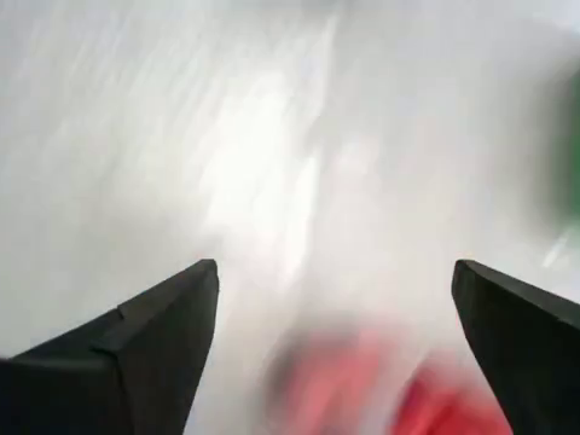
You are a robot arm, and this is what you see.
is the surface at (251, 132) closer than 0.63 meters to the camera yes
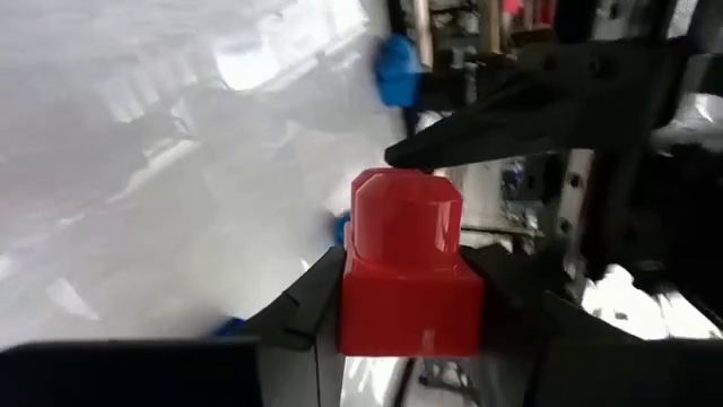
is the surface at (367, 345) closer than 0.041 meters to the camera no
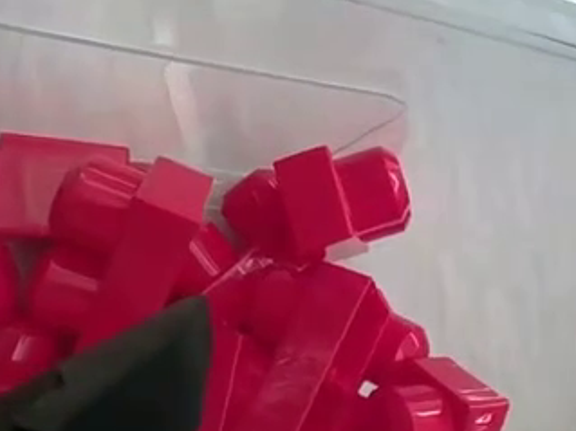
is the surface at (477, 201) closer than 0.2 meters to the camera no
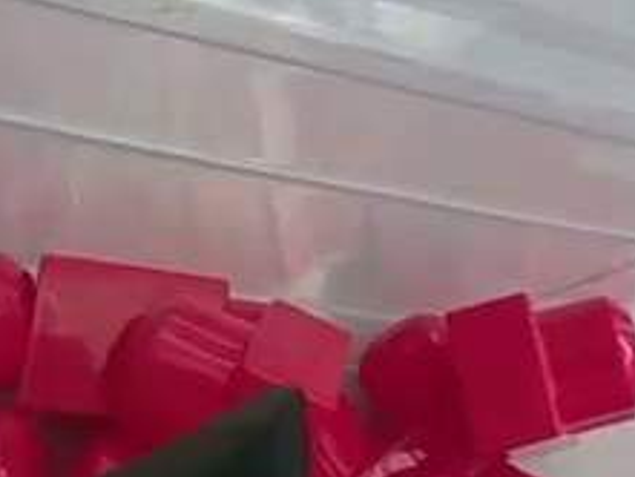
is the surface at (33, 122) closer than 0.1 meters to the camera no
